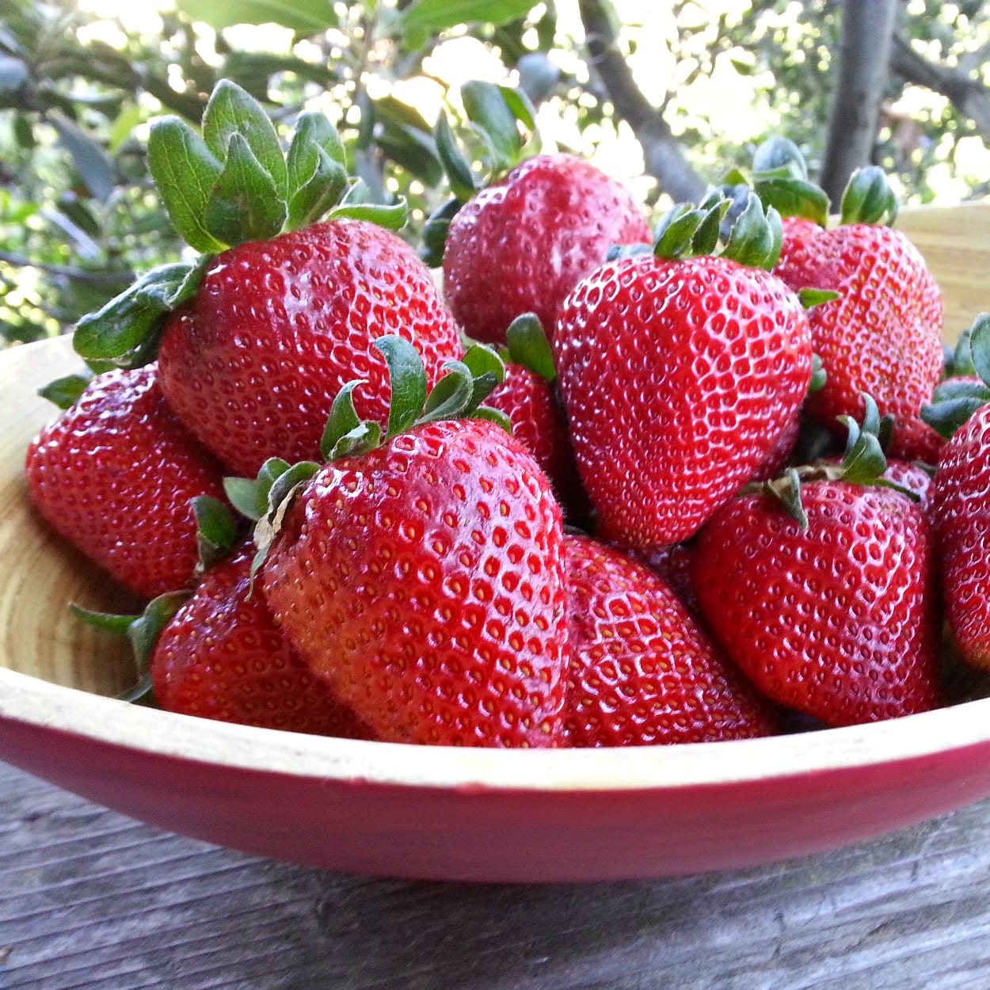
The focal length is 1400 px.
Query: What width must the gripper clear to close on the green leaf at x=184, y=178?
A: 1.0cm B: 2.3cm C: 4.9cm D: 10.7cm
Result: A
Query: Looking at the picture, what's the actual width of the strawberry at x=424, y=573?
A: 4.0cm B: 2.1cm
Result: A
Query: How long is the green leaf at x=184, y=178, measured along its longest visible side?
A: 1.0cm B: 2.1cm
Result: B
Query: What does the glossy strawberry at x=677, y=387 measure across?
A: 2.0cm B: 3.9cm C: 7.5cm D: 14.5cm
Result: B
Query: How far is the green leaf at x=184, y=178 to the glossy strawberry at x=677, y=387?
A: 12.4cm B: 8.1cm C: 18.8cm
Result: B
Query: how long the strawberry calyx at x=228, y=207 is?
A: 3.3cm B: 2.0cm C: 5.2cm
Result: C
Query: What distance is there between the strawberry at x=424, y=573 and the strawberry calyx at x=228, y=207?
A: 14.2cm B: 20.6cm C: 6.8cm D: 9.8cm
Result: C
